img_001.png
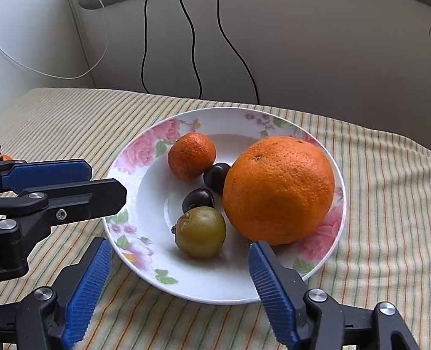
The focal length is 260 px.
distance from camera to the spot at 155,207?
19.4 cm or so.
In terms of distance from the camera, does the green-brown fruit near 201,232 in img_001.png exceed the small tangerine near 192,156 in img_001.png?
No.
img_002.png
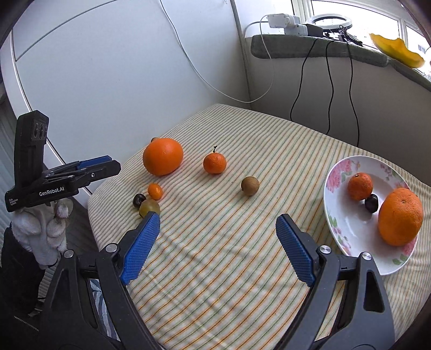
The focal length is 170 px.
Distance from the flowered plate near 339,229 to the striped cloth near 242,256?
My estimate is 11.4 cm.
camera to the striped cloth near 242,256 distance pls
Close to 16.5 cm.
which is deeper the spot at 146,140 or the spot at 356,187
The spot at 146,140, it's more distant.
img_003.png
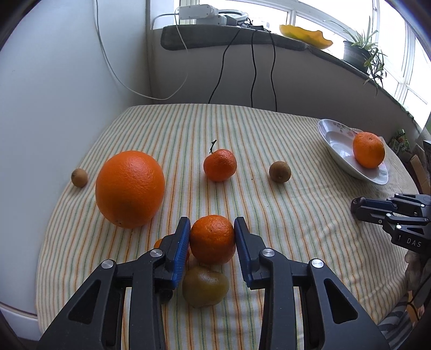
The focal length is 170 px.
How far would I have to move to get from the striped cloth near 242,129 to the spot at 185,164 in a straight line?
About 11.8 cm, straight-line.
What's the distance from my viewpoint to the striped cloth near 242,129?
Looks like 25.9 cm.
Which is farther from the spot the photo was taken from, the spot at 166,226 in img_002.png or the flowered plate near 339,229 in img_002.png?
The spot at 166,226 in img_002.png is more distant.
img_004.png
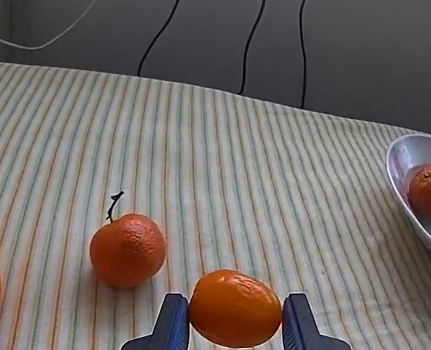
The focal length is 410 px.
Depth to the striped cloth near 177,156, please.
28.0 cm or so.
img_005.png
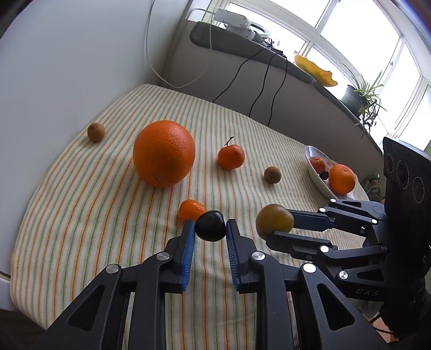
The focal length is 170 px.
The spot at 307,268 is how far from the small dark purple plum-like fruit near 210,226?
Somewhere around 7.2 cm.
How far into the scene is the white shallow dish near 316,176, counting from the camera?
Approximately 28.0 cm.
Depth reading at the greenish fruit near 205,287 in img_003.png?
It's 9.1 cm away.
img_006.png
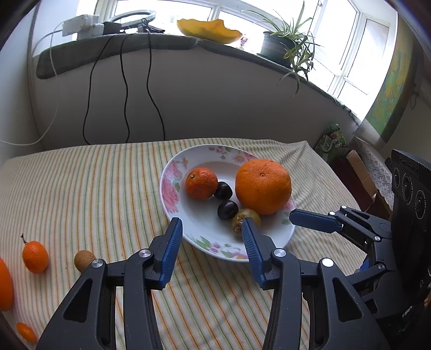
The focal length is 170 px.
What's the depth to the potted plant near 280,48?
Maybe 37.8 cm.
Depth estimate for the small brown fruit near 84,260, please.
10.4 cm, roughly.
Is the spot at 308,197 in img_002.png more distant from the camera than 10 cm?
Yes.
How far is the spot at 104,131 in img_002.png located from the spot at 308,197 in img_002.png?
41.2 cm or so.
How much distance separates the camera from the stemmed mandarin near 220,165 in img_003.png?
Depth: 16.8 cm.
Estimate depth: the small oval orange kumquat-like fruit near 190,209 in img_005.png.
Depth: 14.7 cm.
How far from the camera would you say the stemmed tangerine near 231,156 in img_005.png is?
Its depth is about 21.7 cm.
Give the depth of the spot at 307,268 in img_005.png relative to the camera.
Its depth is about 6.4 cm.
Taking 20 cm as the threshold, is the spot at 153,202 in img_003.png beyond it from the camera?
No.
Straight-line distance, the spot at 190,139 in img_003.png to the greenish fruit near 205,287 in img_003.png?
approx 19.6 cm
